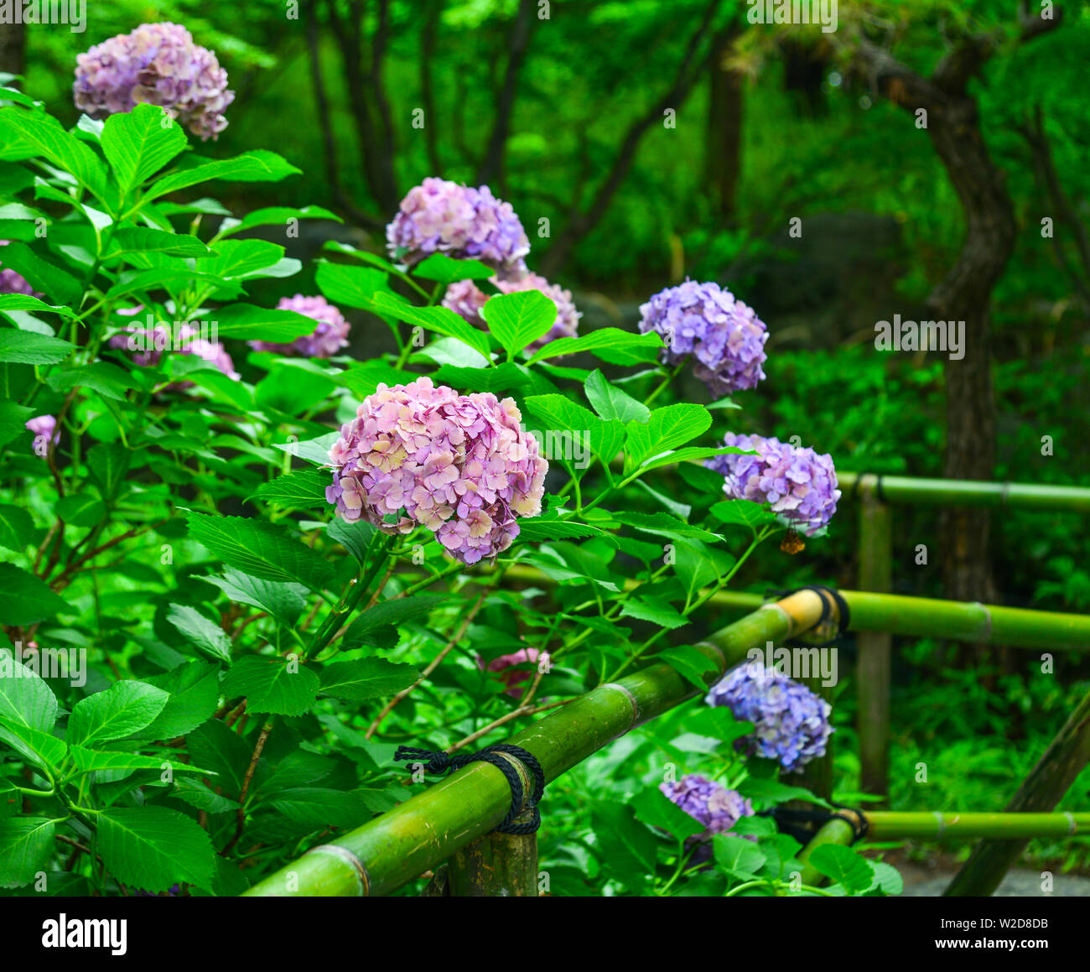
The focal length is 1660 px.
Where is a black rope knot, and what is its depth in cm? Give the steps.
Position in the image: (502, 766)
Edges: (398, 746), (541, 797)
Apparent size = √((541 - 398)² + (797 - 746)²) = 152 px
Actual size ≈ 12.6 cm
Depth = focal length × actual size / apparent size = 1660 × 12.6 / 152 = 137.6 cm
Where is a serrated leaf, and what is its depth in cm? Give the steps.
Position in the image: (261, 549)
Edges: (189, 522), (333, 578)
Apparent size = √((333 - 189)² + (578 - 522)²) = 155 px
Actual size ≈ 12.6 cm
Depth = focal length × actual size / apparent size = 1660 × 12.6 / 155 = 134.9 cm
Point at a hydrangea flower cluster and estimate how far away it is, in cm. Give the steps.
Position in the image: (439, 466)
Edges: (334, 443), (542, 491)
Apparent size = √((542 - 334)² + (491 - 443)²) = 213 px
Actual size ≈ 16.2 cm
Depth = focal length × actual size / apparent size = 1660 × 16.2 / 213 = 126.3 cm
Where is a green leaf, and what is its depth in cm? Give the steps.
Position in the image: (225, 170)
Edges: (144, 193), (298, 169)
Apparent size = √((298 - 144)² + (193 - 169)²) = 156 px
Actual size ≈ 14.6 cm
Depth = focal length × actual size / apparent size = 1660 × 14.6 / 156 = 155.4 cm
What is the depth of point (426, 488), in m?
1.253
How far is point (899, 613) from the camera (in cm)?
214.0
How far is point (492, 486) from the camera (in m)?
1.265
